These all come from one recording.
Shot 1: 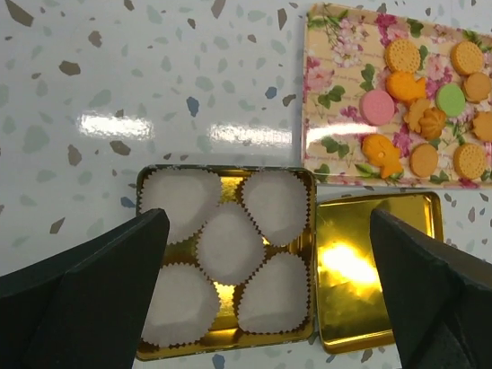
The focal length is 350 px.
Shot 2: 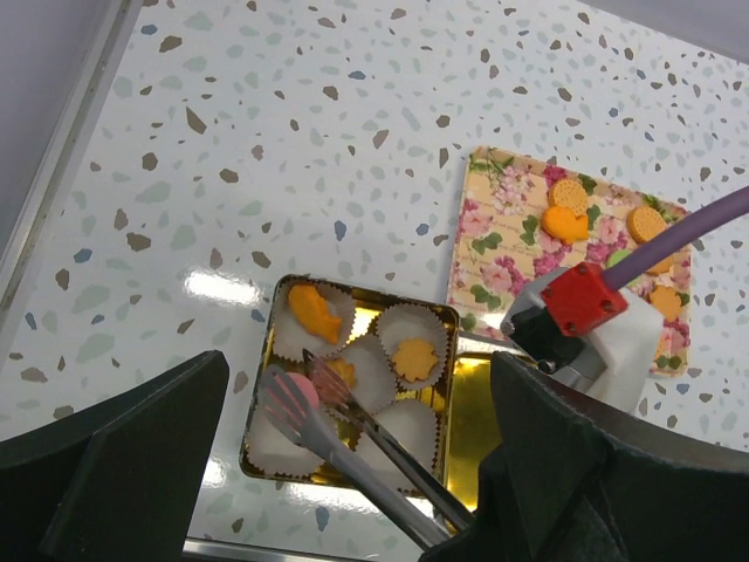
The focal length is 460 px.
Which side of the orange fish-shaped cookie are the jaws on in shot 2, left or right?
left
